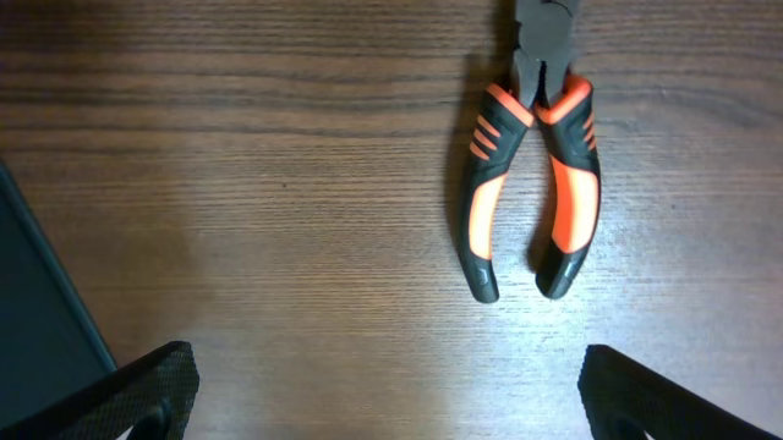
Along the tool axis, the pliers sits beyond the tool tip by 6.4 centimetres.
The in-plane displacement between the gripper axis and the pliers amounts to 5.1 centimetres right and 5.4 centimetres up.
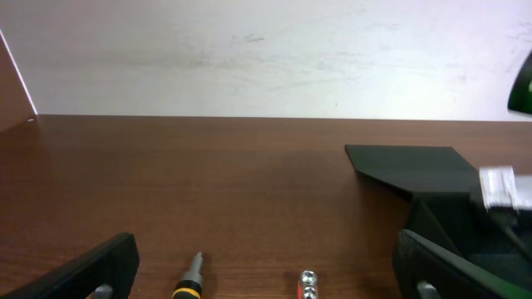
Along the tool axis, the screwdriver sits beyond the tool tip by 9.6 centimetres.
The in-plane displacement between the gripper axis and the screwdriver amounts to 6.7 centimetres left and 14.3 centimetres down.
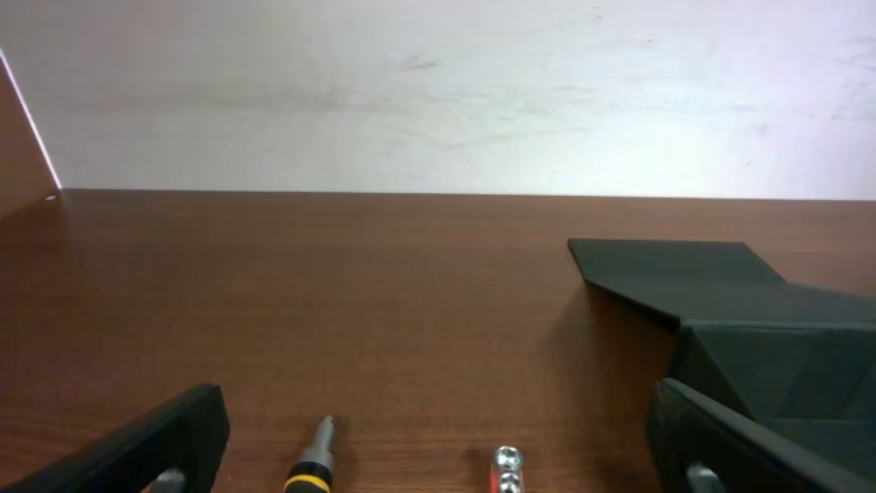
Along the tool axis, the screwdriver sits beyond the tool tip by 9.1 centimetres.
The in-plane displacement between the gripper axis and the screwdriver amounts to 6.7 centimetres left and 14.3 centimetres down.
